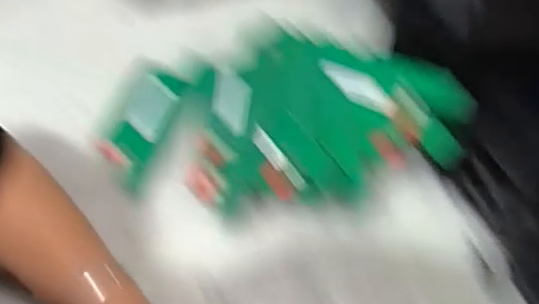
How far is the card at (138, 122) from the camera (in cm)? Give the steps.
Endpoints: (181, 78), (123, 186)
Actual span ≈ 9.9 cm
Apparent span = √((181 − 123)² + (186 − 78)²) = 123 px
Focal length ≈ 570 px
Depth = focal length × actual span ÷ apparent span = 570 × 9.9 ÷ 123 = 45.9 cm
